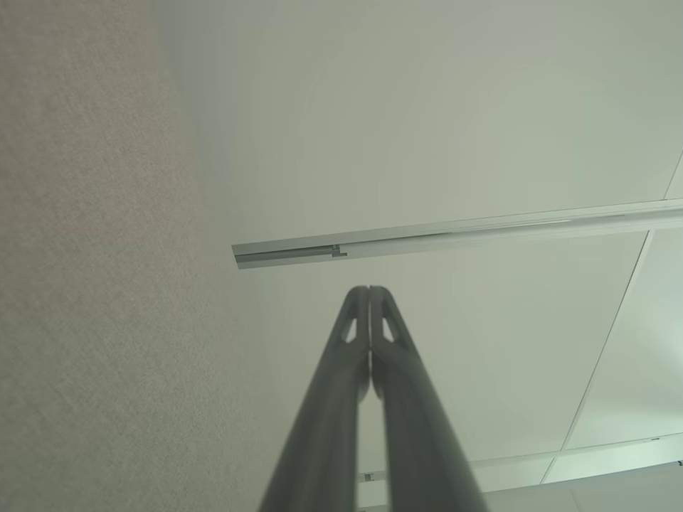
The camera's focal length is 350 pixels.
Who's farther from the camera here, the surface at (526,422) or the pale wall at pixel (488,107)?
The surface at (526,422).
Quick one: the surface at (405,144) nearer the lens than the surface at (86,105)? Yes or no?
No.
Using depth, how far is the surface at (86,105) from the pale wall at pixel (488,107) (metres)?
Approx. 0.624 metres.
